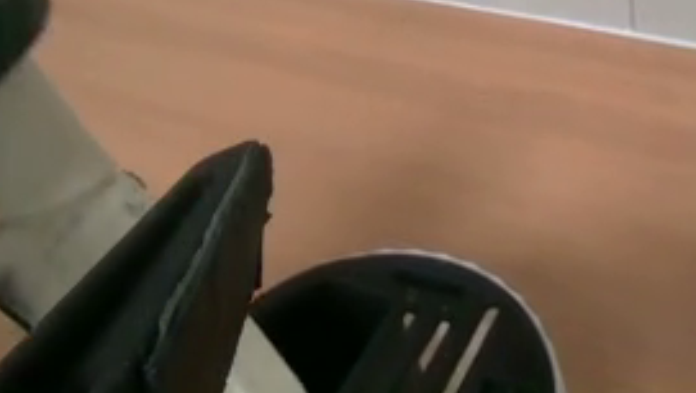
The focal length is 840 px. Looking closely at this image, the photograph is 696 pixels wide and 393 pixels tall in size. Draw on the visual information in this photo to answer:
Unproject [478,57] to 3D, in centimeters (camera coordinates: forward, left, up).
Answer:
(77.8, -12.2, 13.0)

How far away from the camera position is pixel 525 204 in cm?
63.2

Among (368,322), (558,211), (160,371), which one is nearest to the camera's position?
(160,371)

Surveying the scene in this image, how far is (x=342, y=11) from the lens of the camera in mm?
898

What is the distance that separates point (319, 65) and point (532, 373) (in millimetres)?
588

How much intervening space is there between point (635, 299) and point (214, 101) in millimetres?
466

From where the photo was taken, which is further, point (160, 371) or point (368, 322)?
point (368, 322)

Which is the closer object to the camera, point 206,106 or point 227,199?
point 227,199

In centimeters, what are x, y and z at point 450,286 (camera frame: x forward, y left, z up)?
(33.0, -4.0, -3.5)

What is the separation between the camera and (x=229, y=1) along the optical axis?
0.973 metres

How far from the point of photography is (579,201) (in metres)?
0.618

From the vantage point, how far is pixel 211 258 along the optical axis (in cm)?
10.2

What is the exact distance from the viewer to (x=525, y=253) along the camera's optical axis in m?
0.599

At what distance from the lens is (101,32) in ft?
3.280

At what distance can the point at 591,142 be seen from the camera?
25.94 inches

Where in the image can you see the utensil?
(39,175)

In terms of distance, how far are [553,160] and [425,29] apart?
241 mm

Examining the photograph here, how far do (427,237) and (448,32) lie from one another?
0.893 feet
